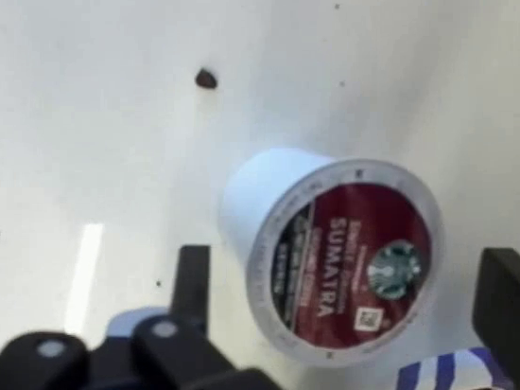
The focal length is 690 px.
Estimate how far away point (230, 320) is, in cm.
20.6
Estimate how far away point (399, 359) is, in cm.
22.4
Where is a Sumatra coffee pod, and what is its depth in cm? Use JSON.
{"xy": [330, 222], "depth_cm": 15.3}
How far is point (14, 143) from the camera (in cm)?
17.5
